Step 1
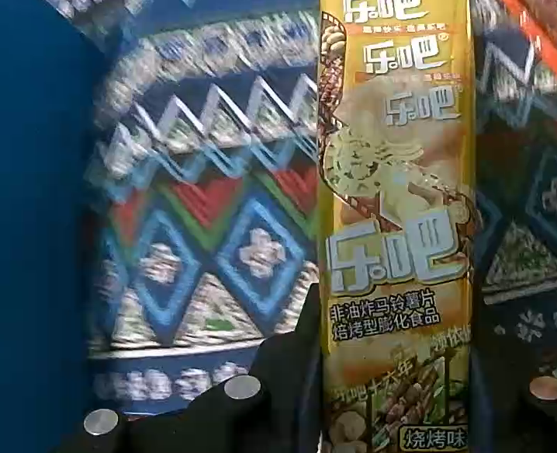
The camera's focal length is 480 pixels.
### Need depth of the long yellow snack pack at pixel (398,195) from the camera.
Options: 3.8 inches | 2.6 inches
3.8 inches

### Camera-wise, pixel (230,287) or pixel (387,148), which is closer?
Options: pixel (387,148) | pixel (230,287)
pixel (387,148)

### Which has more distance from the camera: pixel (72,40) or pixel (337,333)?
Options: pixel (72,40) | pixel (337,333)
pixel (72,40)

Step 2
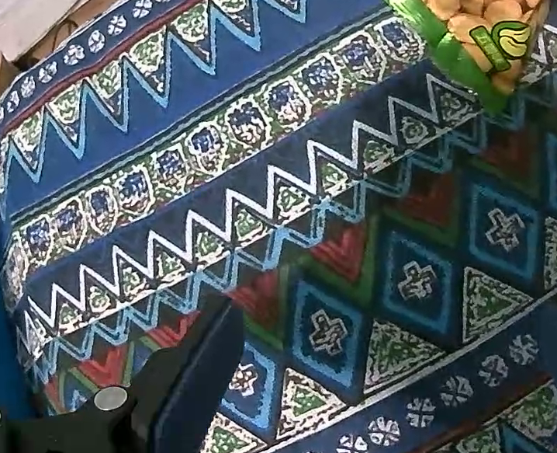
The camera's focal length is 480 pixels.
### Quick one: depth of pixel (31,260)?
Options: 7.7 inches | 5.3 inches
7.7 inches

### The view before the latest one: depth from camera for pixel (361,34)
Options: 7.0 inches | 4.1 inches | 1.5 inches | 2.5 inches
4.1 inches

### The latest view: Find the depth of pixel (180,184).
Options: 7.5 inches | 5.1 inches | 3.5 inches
7.5 inches

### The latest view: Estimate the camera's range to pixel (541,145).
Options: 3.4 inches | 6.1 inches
6.1 inches

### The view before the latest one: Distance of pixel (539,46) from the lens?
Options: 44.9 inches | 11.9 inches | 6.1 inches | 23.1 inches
6.1 inches

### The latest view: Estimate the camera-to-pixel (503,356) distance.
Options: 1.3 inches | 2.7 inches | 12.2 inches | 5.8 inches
5.8 inches

